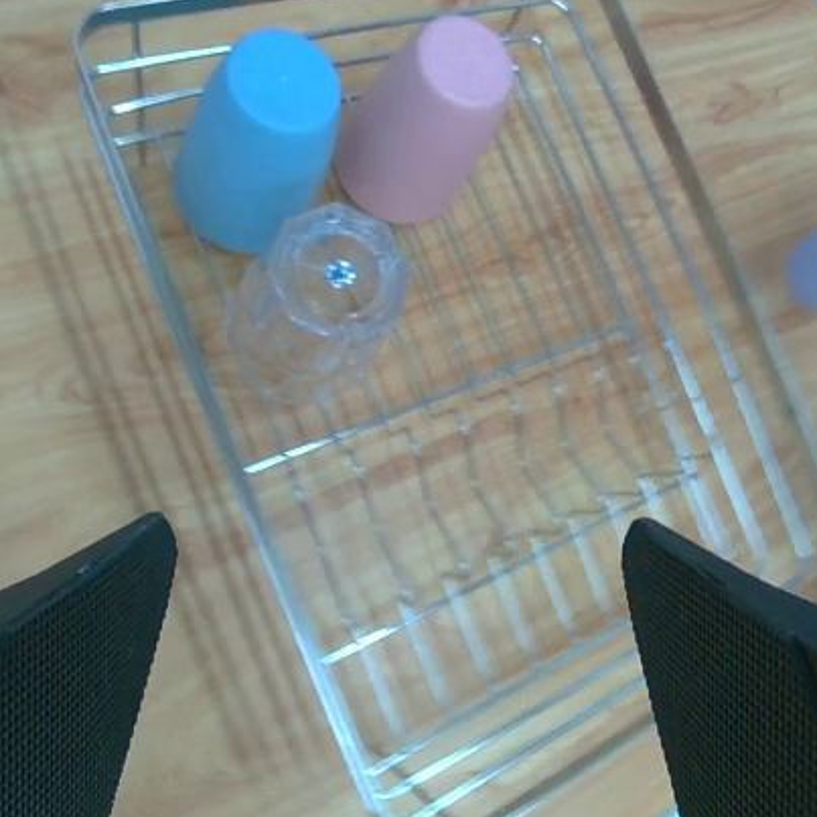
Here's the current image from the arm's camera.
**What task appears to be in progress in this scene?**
Arranging cups in a rack

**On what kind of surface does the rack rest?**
A light brown wood-grain surface

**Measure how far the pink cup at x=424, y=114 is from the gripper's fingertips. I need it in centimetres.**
approx. 29.2cm

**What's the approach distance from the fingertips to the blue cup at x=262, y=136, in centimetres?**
approx. 23.6cm

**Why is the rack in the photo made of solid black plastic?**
The rack is not solid black plastic; it is an open frame of shiny, silver-coloured wire.

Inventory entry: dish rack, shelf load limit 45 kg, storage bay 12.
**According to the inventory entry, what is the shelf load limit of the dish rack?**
45 kg

